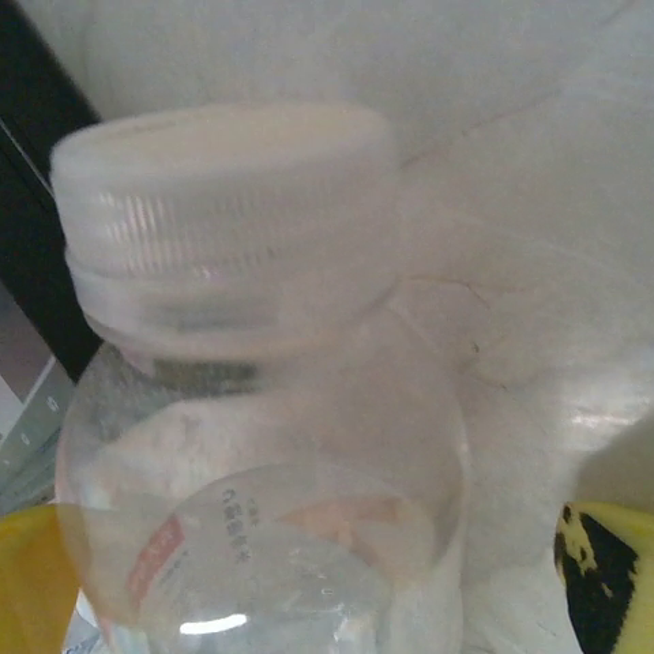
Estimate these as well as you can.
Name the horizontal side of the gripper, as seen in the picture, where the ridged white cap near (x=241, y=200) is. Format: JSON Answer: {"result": "left"}
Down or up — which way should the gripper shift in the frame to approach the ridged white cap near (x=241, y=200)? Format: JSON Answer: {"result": "up"}
